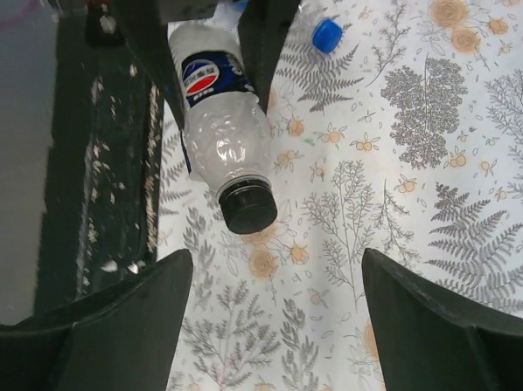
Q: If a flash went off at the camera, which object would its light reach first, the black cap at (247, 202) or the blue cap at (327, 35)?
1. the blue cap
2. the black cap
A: 2
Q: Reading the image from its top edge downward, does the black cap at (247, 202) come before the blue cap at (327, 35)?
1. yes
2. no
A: 2
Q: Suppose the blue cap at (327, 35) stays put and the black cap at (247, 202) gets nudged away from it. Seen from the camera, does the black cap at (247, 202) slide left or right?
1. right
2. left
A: 2
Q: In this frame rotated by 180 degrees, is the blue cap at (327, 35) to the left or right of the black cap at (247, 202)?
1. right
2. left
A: 2
